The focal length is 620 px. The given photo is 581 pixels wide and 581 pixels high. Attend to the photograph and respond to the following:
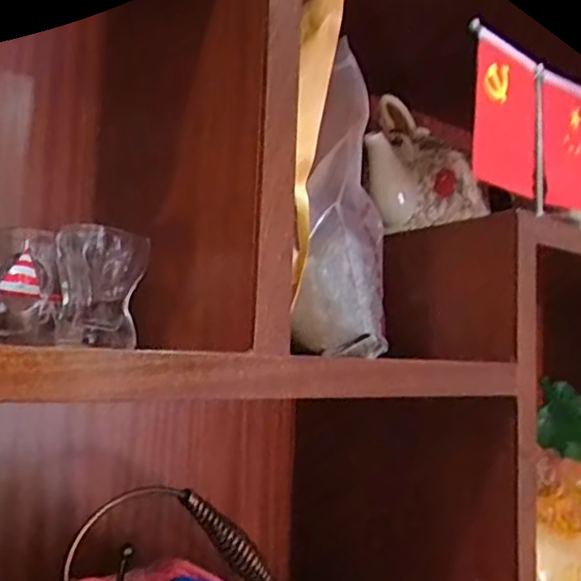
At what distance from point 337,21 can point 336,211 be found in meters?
0.131

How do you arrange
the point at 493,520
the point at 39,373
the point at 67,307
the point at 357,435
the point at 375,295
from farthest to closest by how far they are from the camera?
1. the point at 357,435
2. the point at 375,295
3. the point at 493,520
4. the point at 67,307
5. the point at 39,373

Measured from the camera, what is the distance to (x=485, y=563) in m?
0.401

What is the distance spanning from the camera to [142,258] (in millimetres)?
345

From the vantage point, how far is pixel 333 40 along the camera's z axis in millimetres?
406

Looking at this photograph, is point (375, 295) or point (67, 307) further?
point (375, 295)

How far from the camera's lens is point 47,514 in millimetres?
442

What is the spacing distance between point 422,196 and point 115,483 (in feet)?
1.132

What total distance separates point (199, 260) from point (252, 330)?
0.215 feet

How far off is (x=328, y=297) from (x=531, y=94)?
25.2cm

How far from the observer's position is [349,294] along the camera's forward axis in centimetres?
44.6

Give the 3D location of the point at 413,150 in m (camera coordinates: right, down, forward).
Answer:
(0.108, -0.124, 0.546)

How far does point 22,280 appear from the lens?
0.317 meters

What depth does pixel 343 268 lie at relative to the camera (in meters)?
0.452

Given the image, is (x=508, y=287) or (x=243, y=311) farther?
(x=508, y=287)

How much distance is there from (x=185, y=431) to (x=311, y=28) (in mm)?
320

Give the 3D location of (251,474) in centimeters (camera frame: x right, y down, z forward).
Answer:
(-3.4, 16.0, 53.9)

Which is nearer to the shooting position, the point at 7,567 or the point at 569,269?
the point at 7,567

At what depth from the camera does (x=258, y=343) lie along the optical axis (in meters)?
0.277

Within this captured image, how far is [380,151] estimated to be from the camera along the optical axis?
1.699 feet

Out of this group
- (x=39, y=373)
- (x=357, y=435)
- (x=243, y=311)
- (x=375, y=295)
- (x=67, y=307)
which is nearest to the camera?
(x=39, y=373)

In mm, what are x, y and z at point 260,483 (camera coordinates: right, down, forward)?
(-27, 170, 544)

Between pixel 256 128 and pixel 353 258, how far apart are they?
0.180 metres
